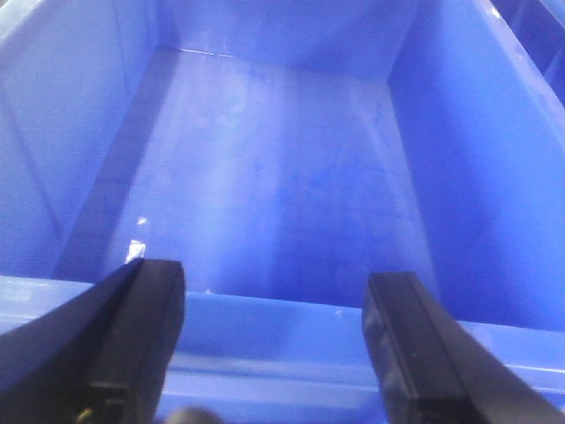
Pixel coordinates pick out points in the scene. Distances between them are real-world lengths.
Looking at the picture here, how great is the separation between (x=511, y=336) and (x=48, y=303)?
0.174 metres

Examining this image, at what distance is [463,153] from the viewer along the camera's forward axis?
0.365m

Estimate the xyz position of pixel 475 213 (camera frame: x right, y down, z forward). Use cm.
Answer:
(15.6, 1.6, 33.5)

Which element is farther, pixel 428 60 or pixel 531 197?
pixel 428 60

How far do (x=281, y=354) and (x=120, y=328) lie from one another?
0.309 ft

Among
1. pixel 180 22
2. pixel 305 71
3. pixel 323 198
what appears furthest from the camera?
pixel 305 71

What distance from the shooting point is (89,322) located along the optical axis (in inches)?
3.16

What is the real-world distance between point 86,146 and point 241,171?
14.3 centimetres

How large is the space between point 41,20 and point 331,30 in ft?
1.158

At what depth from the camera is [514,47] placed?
333 millimetres

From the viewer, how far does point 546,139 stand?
0.884 ft

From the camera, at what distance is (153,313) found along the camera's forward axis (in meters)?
0.092

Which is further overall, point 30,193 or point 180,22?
point 180,22

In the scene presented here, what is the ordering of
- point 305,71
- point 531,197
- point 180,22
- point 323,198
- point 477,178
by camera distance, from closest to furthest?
1. point 531,197
2. point 477,178
3. point 323,198
4. point 180,22
5. point 305,71

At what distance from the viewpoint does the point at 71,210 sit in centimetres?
35.6

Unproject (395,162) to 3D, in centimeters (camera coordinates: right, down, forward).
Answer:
(13.5, -3.3, 47.8)

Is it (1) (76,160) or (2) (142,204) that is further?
(2) (142,204)

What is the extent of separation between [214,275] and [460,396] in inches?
11.53

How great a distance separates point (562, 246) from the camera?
245 millimetres

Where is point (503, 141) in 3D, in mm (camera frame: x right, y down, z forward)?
(166, -36, 314)

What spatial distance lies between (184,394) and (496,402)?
0.172m

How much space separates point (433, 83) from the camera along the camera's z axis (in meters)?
0.443

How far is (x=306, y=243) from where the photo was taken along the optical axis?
0.387 meters
